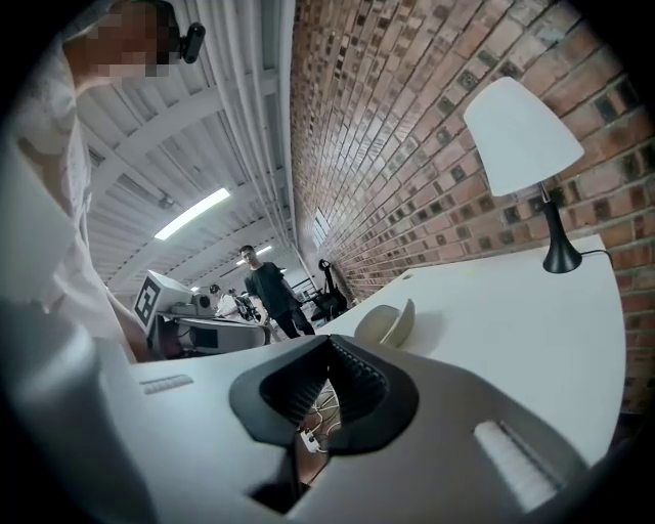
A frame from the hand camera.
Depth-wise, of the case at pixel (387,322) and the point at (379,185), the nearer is the case at pixel (387,322).
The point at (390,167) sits 590 millimetres from the camera.
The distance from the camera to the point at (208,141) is 1296 millimetres.
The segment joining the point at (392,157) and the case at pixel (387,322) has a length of 629 millimetres.
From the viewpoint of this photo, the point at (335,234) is 1660 millimetres away.
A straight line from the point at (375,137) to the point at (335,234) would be 1138 millimetres long.
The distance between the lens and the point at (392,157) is 550 millimetres.
